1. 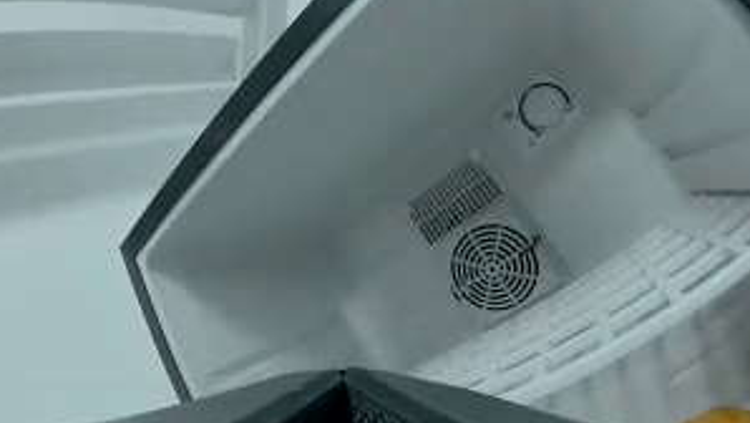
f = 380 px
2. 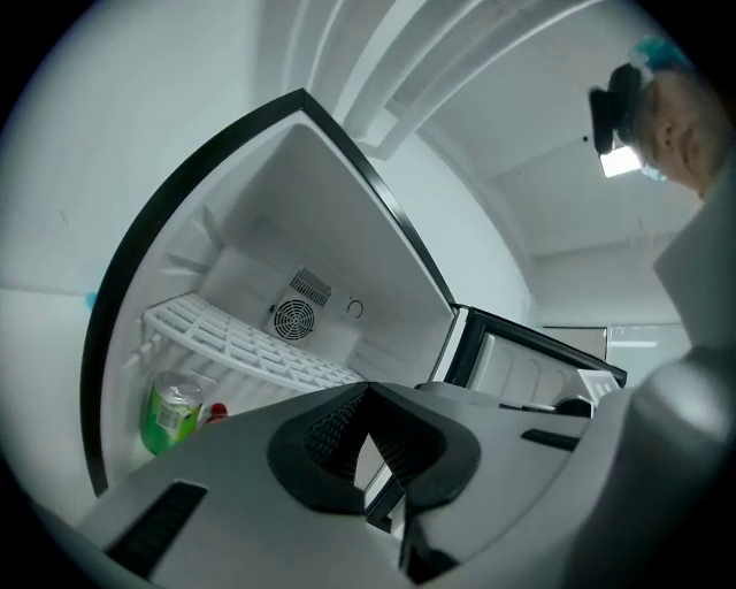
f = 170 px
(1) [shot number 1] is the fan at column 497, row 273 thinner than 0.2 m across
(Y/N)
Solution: Y.
